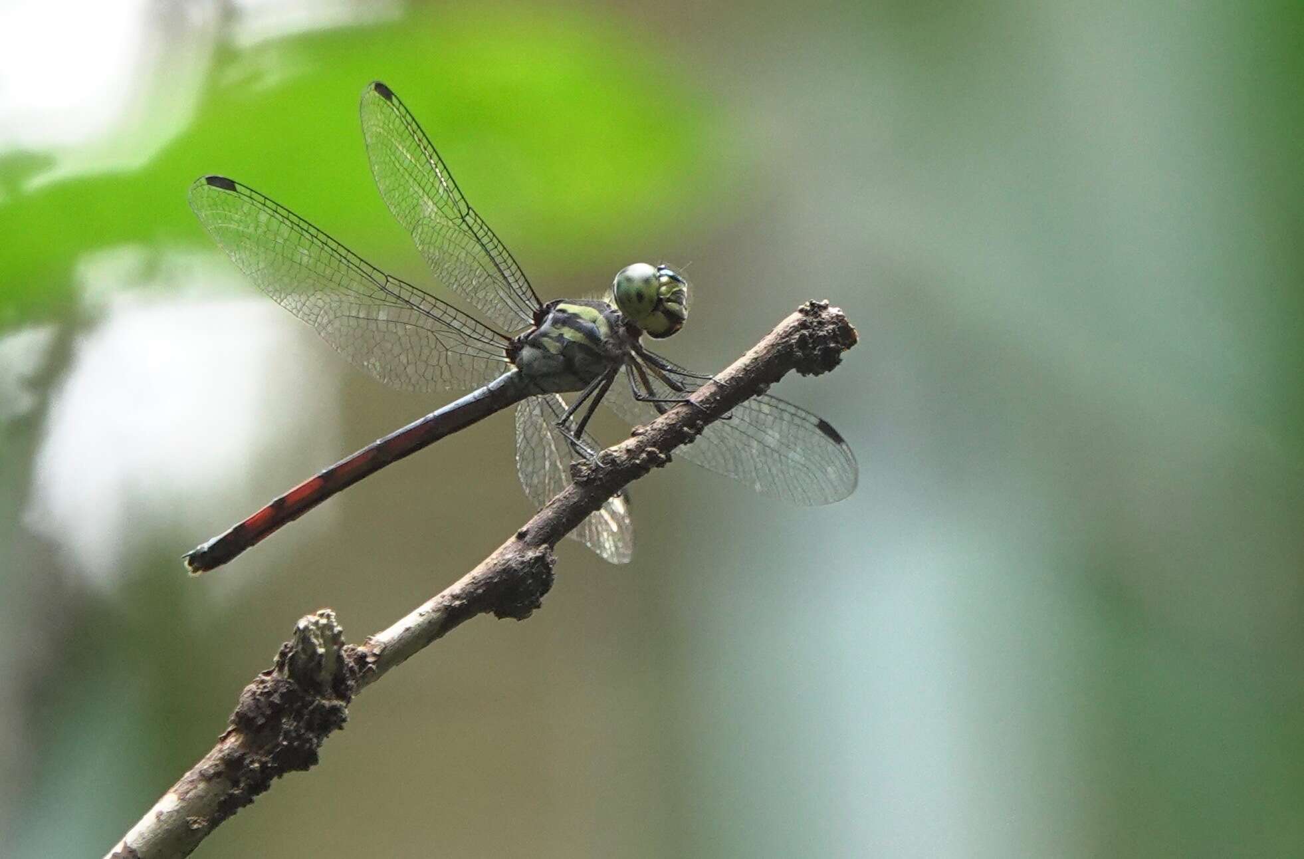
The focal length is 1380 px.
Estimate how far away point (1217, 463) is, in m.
0.137
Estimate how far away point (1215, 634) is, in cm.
13.5
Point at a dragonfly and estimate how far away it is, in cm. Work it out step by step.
Position in the image: (492, 347)
Edges: (189, 201), (852, 488)
Size in pixels = √((852 − 189)² + (488 − 201)²) = 722 px
True size ≈ 5.2 cm
Distance = focal length × true size / size in pixels = 1380 × 5.2 / 722 = 9.9 cm
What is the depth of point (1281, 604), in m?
0.130
